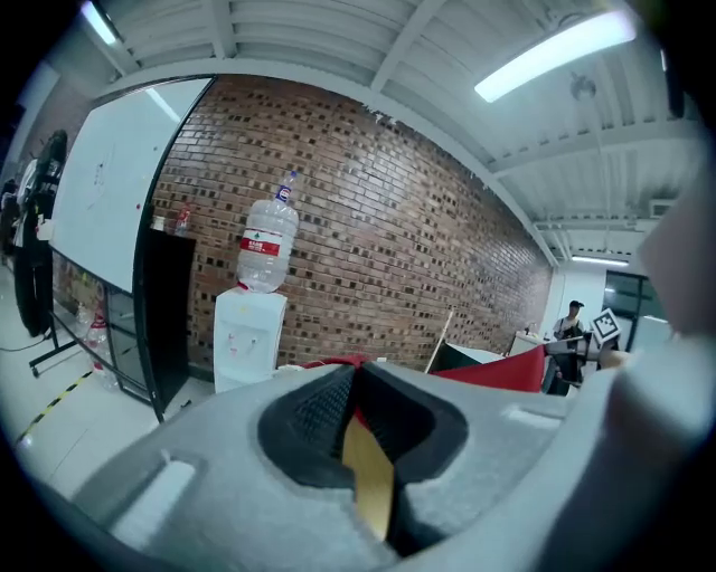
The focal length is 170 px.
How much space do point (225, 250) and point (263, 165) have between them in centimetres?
60.4

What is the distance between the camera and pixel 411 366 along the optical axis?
149.9 centimetres

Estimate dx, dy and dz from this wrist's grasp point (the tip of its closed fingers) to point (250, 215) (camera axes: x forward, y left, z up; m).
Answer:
(0.574, 0.505, 0.366)

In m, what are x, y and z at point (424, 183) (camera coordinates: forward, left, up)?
(1.269, -0.576, 0.838)

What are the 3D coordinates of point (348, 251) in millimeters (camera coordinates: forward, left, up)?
(1155, 58, 208)

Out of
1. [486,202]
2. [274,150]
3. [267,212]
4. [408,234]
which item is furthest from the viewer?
[486,202]

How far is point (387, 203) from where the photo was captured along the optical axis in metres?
1.194

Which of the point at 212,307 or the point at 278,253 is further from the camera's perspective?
the point at 212,307

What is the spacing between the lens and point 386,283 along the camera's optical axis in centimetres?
128.0

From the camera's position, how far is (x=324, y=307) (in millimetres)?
1159

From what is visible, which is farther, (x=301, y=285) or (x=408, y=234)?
(x=408, y=234)

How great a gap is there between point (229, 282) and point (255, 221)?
1.727 feet

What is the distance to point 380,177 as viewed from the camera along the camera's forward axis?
1146mm

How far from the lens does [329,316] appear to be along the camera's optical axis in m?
1.179

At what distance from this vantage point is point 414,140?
1188 millimetres

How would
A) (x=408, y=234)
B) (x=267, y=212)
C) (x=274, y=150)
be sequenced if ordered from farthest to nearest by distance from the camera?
(x=408, y=234) → (x=274, y=150) → (x=267, y=212)

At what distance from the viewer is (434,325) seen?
59.43 inches

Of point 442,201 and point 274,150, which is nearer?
point 274,150

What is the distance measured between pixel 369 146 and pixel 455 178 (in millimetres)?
921

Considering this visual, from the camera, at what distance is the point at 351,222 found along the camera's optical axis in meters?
1.132

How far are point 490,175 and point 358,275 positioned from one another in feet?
6.839

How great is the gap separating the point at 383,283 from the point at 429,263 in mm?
468

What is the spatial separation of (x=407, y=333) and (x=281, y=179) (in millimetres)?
1534

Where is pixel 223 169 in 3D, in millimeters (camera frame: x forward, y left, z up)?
(811, 873, 739)

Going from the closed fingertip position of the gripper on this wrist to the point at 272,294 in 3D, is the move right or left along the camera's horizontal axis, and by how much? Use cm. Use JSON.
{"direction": "left", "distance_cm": 45.5}

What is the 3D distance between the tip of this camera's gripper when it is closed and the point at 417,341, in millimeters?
1554

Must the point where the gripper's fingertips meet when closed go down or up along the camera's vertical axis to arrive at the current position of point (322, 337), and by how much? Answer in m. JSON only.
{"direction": "down", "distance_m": 0.356}
